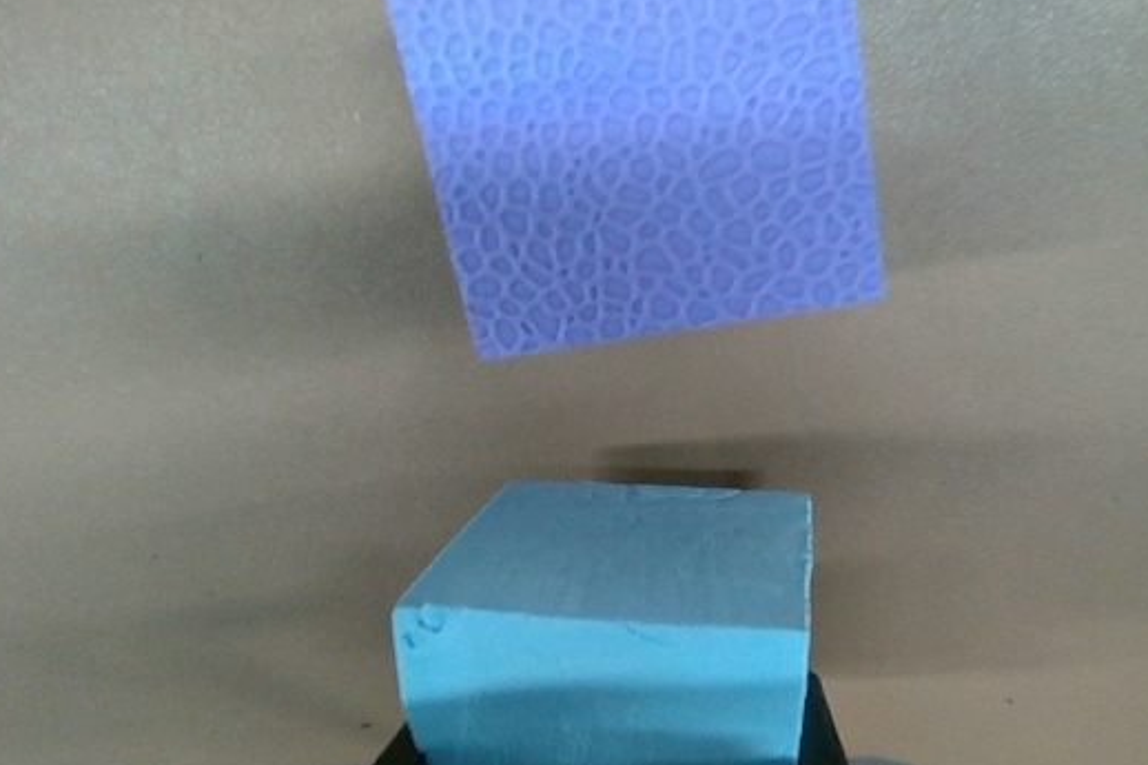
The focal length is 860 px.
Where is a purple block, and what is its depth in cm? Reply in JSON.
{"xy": [632, 65], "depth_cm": 16.4}
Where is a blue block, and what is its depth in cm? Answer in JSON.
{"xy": [603, 641], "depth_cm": 12.4}
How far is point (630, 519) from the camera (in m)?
0.157
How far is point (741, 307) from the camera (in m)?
0.178
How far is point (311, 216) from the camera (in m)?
0.178
